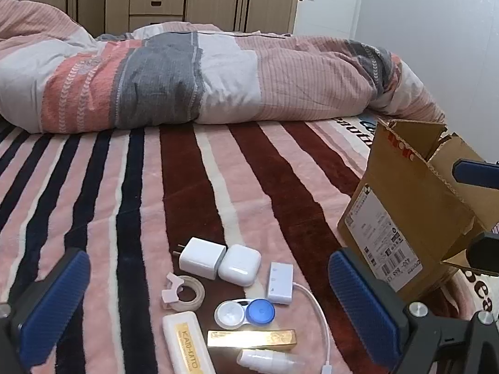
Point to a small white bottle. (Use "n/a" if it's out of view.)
(269, 361)

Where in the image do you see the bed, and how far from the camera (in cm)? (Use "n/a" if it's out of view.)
(101, 206), 38.4 centimetres

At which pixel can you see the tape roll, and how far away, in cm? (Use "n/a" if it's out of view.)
(182, 289), 28.9 centimetres

